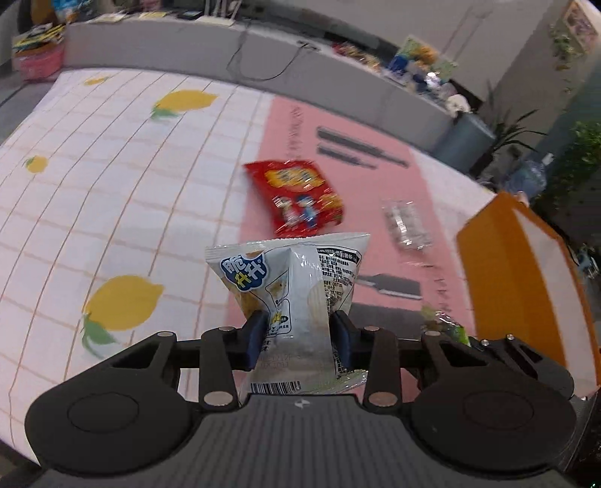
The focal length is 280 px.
the spot at pixel (263, 366) distance to camera: 12.7 cm
the spot at pixel (426, 306) distance from lens: 27.8 cm
the spot at pixel (314, 82) camera range: 128.1 cm
farther from camera (the spot at pixel (219, 383) vs the spot at pixel (69, 328)): The spot at pixel (69, 328)
